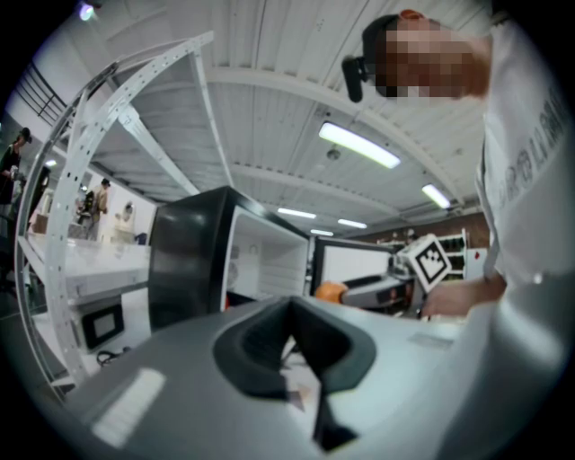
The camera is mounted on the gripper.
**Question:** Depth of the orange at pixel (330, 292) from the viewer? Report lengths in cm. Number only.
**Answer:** 20.5

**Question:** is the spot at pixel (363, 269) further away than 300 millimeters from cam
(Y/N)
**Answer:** Y

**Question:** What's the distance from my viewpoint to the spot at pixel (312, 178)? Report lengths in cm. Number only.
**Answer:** 302.5

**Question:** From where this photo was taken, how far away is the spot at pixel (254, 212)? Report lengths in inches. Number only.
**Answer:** 8.9

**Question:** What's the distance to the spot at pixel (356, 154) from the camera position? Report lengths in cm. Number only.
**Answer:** 204.3

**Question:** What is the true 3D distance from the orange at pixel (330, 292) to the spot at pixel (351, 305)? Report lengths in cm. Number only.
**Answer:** 3.9

